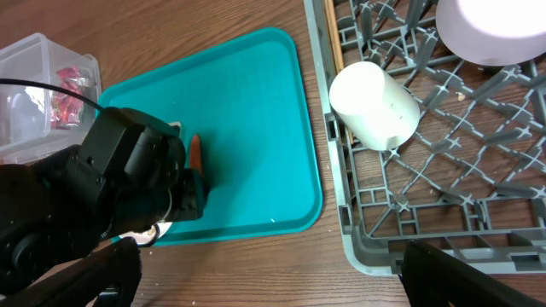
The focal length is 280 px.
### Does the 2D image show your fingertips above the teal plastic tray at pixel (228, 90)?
no

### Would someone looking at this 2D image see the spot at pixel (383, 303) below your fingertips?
yes

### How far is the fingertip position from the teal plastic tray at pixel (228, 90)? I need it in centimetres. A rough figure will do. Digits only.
38

